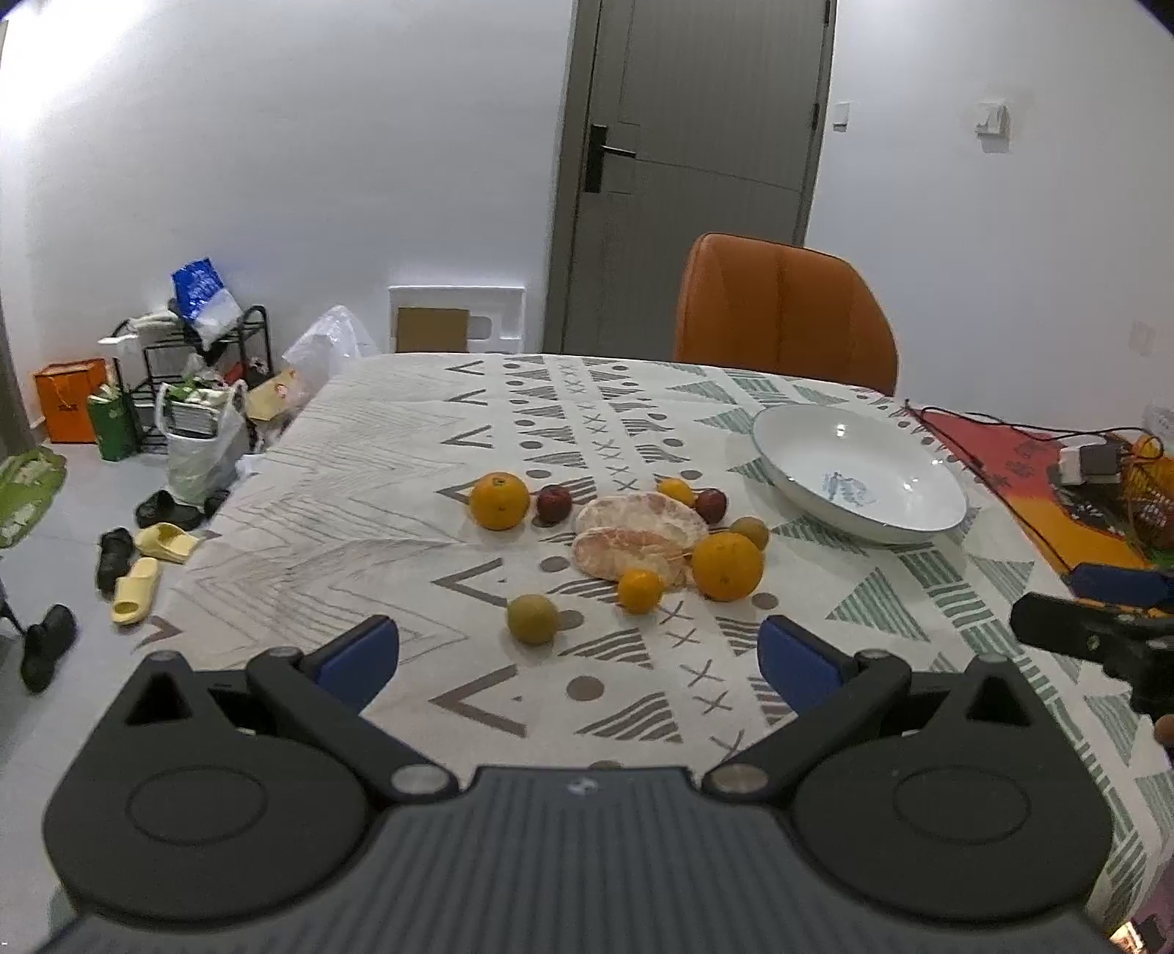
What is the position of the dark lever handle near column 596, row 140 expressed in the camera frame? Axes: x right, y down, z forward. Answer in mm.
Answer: 51, -1114, 1486
